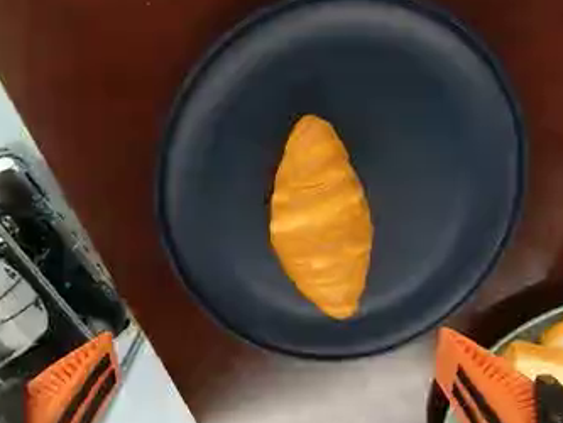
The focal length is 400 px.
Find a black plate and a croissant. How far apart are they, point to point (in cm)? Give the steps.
Black plate: pixel (416, 97), depth: about 26.6 cm
Croissant: pixel (318, 227), depth: about 25.4 cm
Gap across the image: about 10.9 cm
Depth gap = 26.6 - 25.4 = 1.2 cm
Straight-line distance = sqrt(gap across the image^2 + depth gap^2) = sqrt(10.9^2 + 1.2^2) = 11.0 cm
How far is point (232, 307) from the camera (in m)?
0.31
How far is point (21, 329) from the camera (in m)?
0.68
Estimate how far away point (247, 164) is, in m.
0.28
